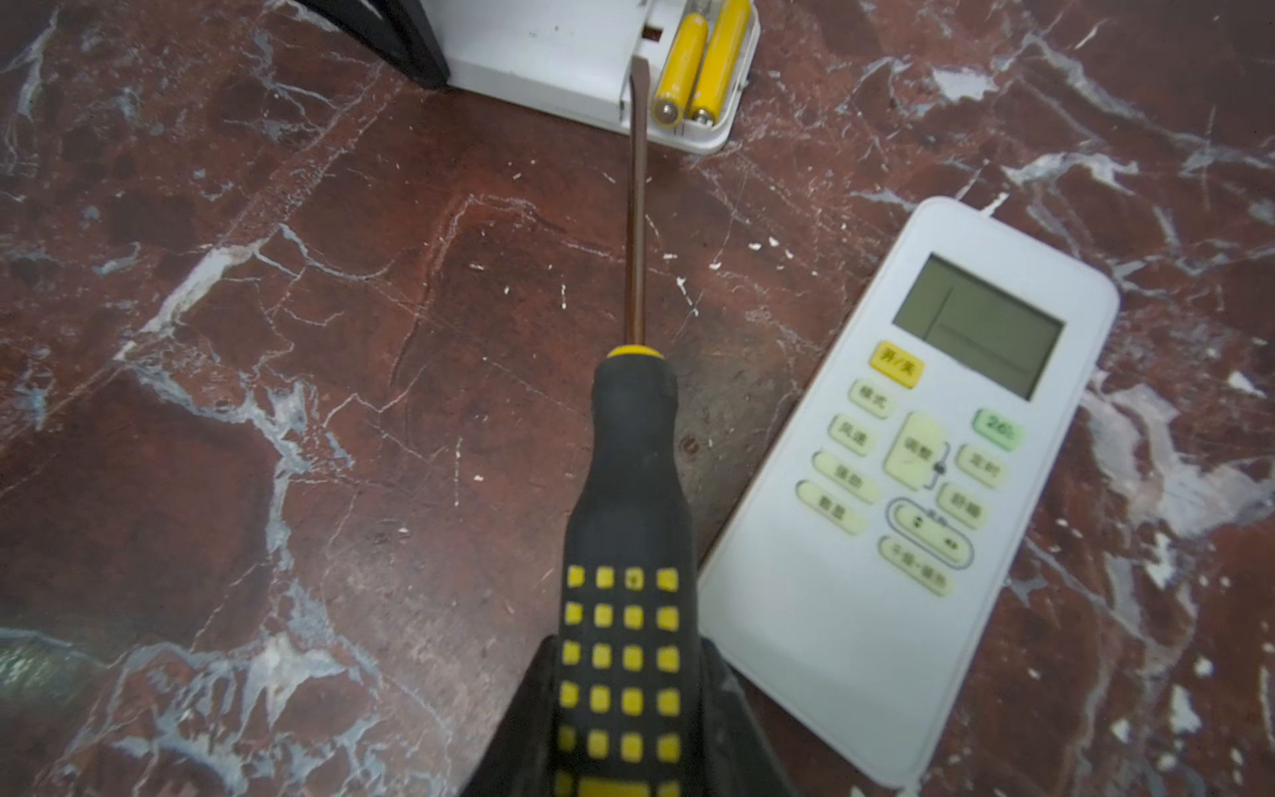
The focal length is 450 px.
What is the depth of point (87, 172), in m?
0.163
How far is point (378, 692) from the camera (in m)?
0.112
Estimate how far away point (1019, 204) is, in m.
0.145
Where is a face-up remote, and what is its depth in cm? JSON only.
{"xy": [897, 497], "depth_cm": 10.4}
